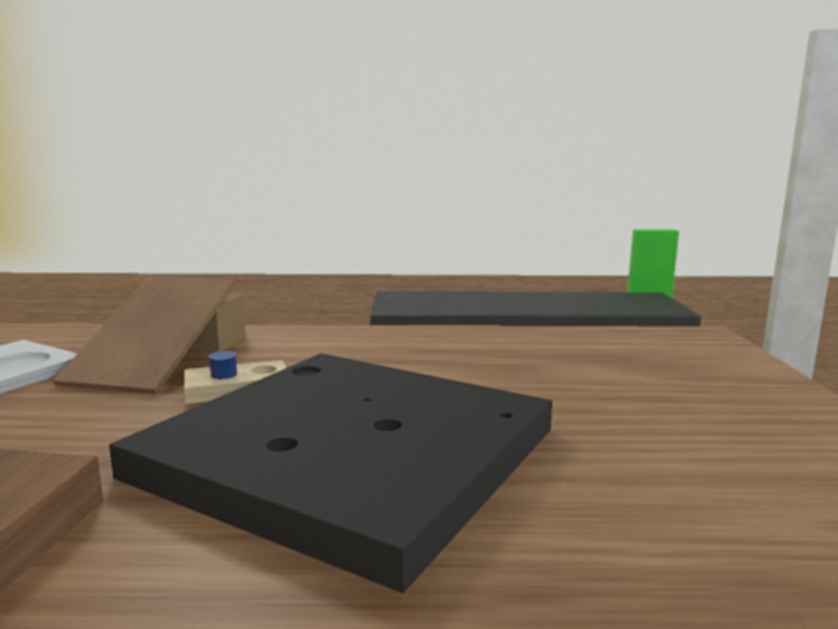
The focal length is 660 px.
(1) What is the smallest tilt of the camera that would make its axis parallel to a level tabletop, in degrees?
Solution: 15
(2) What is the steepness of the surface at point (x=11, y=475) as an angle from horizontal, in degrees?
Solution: 0
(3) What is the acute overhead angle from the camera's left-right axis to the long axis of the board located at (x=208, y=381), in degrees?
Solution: 18
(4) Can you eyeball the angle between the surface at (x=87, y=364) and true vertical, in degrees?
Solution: 68
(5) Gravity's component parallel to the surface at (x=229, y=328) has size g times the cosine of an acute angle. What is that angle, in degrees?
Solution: 0
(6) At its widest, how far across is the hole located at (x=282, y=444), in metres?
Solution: 0.015
